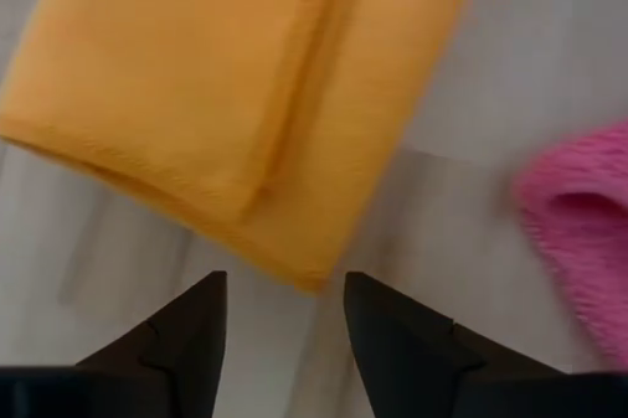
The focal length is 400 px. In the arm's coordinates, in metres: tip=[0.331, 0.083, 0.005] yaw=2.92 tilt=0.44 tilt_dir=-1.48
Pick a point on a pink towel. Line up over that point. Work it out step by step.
Pink towel: at (583, 187)
Spot straight below the gripper: (294, 294)
Offset right in the picture ≈ 0.071 m
Offset up in the picture ≈ 0.026 m
Picture right, in the arm's axes = (cos(yaw), sin(yaw)) = (cos(2.92), sin(2.92)) = (-0.976, 0.220)
Picture up, in the arm's axes = (-sin(yaw), cos(yaw)) = (-0.220, -0.976)
Move = offset right · picture right + offset up · picture up = 0.071 · (-0.976, 0.220) + 0.026 · (-0.220, -0.976) = (-0.075, -0.010) m
Goal = tip + move = (0.331, 0.083) + (-0.075, -0.010) = (0.256, 0.073) m
Length of the move = √((-0.075)² + (-0.010)²) = 0.076 m
Already lined up (within 0.02 m)? 0.076 ≥ 0.02, so no
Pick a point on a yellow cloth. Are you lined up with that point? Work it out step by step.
Yellow cloth: at (225, 102)
Spot straight below the gripper: (294, 294)
Offset right in the picture ≈ -0.017 m
Offset up in the picture ≈ 0.051 m
Picture right, in the arm's axes = (cos(yaw), sin(yaw)) = (cos(2.92), sin(2.92)) = (-0.976, 0.220)
Picture up, in the arm's axes = (-sin(yaw), cos(yaw)) = (-0.220, -0.976)
Move = offset right · picture right + offset up · picture up = -0.017 · (-0.976, 0.220) + 0.051 · (-0.220, -0.976) = (0.005, -0.054) m
Goal = tip + move = (0.331, 0.083) + (0.005, -0.054) = (0.336, 0.029) m
Length of the move = √(0.005² + (-0.054)²) = 0.054 m
Lined up (within 0.02 m)? 0.054 ≥ 0.02, so no
